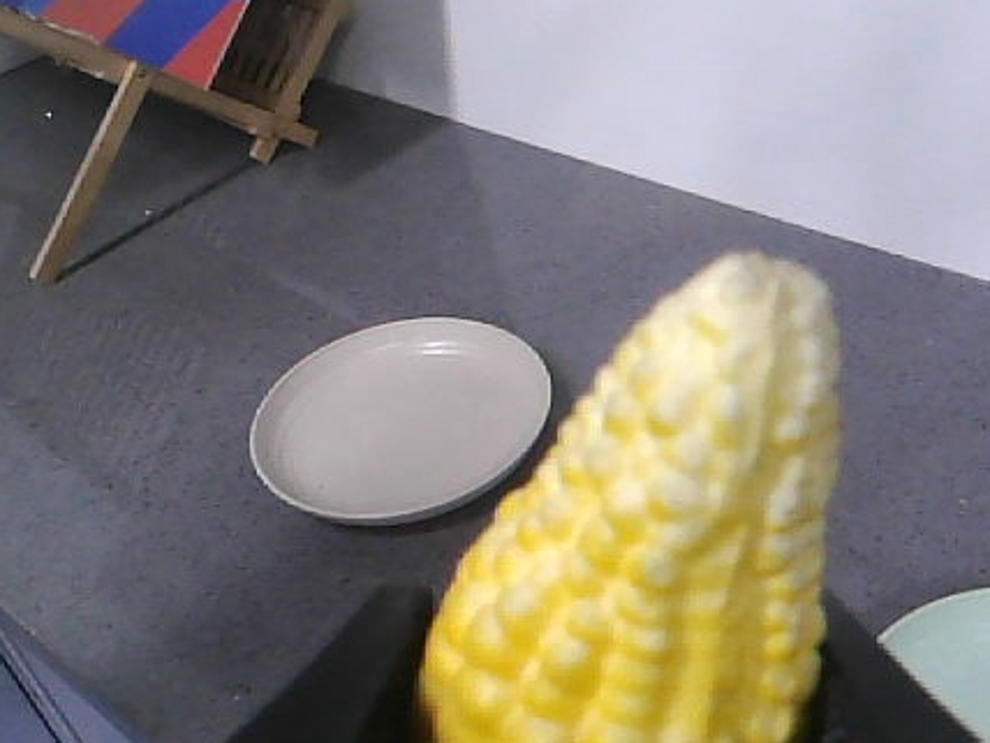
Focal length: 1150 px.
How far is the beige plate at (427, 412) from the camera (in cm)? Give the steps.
Real size ≈ 20.7 cm
Opposite edges: (256, 470), (550, 372)
Size in the image = √((550 − 256)² + (470 − 372)²) = 310 px
Depth = focal length × real size ÷ size in the image = 1150 × 20.7 ÷ 310 = 76.8 cm
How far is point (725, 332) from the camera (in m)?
0.095
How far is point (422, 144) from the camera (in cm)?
113.7
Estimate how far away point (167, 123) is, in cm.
121.6
